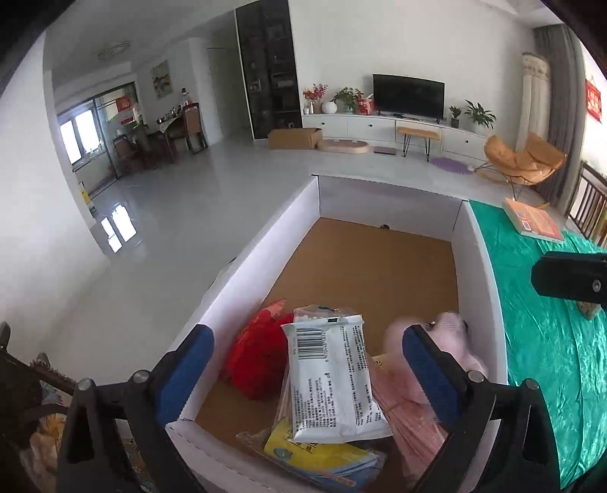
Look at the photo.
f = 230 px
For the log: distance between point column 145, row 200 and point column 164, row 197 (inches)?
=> approx. 13.9 inches
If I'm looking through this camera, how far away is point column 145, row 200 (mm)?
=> approx. 2251 millimetres
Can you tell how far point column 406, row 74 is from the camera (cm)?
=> approx. 191.9 centimetres
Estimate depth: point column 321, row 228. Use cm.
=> approx. 47.9 centimetres
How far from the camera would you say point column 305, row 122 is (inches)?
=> approx. 105.0 inches
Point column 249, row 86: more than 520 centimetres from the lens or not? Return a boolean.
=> false
